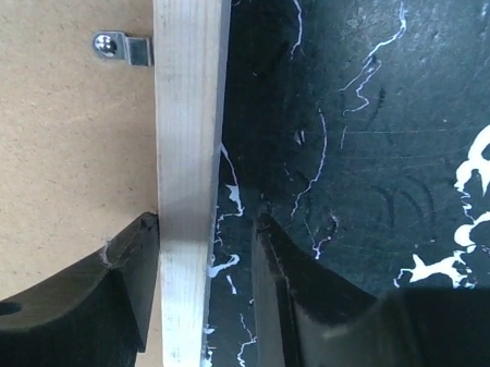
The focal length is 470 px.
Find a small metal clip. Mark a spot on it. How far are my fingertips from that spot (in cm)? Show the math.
Where the fingertips would meet: pixel (202, 223), depth ≈ 14.9 cm
Small metal clip: pixel (115, 47), depth ≈ 12.3 cm
Forward = object depth − fingertip depth = 12.3 − 14.9 = -2.6 cm
Right of the fingertips ≈ -2.1 cm
Down from the fingertips ≈ -4.9 cm
Total distance = √(forward² + right² + down²) = √((-2.6)² + (-2.1)² + (-4.9)²) = 5.9 cm
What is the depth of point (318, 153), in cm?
14.5
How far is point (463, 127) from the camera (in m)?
0.13
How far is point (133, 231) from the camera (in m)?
0.13
